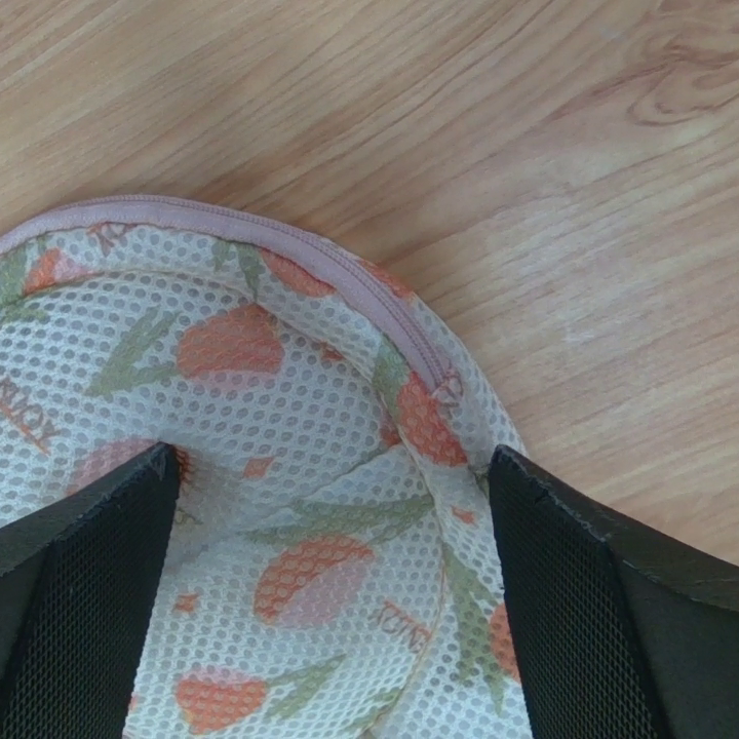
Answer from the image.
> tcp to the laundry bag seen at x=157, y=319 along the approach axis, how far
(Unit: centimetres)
1.9 cm.
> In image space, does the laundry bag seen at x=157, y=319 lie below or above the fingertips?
Above.
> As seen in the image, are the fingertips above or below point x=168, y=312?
Below.
